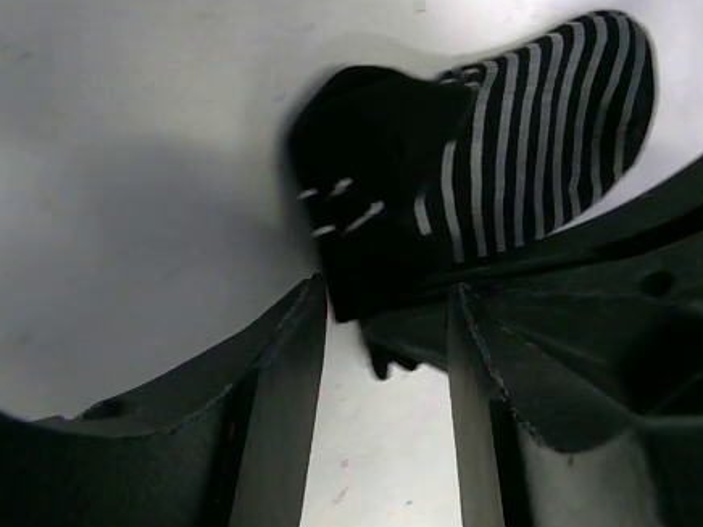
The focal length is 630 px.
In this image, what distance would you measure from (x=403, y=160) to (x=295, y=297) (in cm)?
5.6

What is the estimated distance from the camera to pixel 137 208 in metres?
0.136

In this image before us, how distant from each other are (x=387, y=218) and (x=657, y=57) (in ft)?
0.542

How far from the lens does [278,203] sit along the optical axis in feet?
0.522

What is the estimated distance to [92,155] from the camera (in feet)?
0.413

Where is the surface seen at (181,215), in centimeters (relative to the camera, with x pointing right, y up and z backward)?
(-3.7, 1.1, -14.4)

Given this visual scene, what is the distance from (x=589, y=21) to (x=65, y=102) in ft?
0.547

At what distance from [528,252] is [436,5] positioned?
0.073 m

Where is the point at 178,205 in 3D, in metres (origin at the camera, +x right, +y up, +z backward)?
(-0.038, 0.013, -0.142)

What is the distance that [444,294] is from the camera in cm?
17.4

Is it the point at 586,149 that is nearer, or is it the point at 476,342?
the point at 476,342

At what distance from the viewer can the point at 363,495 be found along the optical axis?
0.790 feet

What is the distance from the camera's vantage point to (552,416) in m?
0.073

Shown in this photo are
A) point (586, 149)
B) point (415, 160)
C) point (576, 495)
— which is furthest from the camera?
point (586, 149)

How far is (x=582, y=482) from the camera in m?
0.046

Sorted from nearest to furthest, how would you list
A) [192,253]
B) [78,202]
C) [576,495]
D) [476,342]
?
[576,495] < [476,342] < [78,202] < [192,253]

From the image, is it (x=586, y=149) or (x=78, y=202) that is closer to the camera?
(x=78, y=202)

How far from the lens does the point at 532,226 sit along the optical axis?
22.7 centimetres

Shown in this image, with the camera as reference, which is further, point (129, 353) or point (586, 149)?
point (586, 149)

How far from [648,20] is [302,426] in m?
0.215

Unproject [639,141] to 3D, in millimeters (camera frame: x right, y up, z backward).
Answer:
(120, 51, -250)

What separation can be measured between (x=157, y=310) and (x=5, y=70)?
61mm

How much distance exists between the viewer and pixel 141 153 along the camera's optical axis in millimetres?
132
